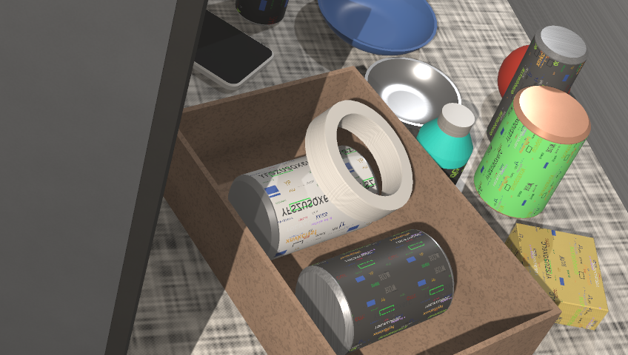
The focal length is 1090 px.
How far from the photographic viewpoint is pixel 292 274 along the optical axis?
91.5cm

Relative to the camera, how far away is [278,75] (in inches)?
42.88

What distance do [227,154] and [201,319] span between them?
183 millimetres

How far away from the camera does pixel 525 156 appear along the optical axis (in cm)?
97.7

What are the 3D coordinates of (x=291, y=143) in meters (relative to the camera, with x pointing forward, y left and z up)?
(1.023, 0.021, 0.032)

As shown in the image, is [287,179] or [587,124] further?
[587,124]

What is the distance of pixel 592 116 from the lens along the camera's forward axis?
1.538 m

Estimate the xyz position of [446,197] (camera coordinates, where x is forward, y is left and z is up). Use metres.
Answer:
(0.939, -0.113, -0.017)

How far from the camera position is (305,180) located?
0.889m

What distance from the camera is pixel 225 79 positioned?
3.452 feet

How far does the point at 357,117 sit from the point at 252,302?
0.183 metres

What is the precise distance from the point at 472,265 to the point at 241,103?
242 mm

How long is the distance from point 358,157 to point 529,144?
0.160 m

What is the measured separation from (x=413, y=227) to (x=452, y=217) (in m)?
0.058

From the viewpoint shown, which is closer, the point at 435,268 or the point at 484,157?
the point at 435,268

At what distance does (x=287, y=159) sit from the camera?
100.7 centimetres

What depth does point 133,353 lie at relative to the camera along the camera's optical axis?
0.827 metres

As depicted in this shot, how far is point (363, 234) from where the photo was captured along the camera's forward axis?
0.967 meters

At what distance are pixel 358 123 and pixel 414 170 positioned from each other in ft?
0.242

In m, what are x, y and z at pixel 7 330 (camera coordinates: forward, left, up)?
(0.532, 0.149, -0.075)
